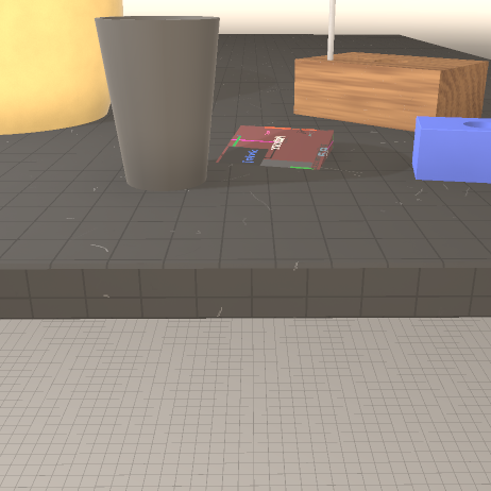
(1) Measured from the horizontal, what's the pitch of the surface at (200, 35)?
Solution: 84 degrees
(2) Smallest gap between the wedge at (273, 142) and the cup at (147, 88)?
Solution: 3 cm
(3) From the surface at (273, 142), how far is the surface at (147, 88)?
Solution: 15 cm
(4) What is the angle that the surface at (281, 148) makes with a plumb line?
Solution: 78 degrees
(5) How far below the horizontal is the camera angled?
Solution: 22 degrees
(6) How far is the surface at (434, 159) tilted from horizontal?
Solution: 90 degrees
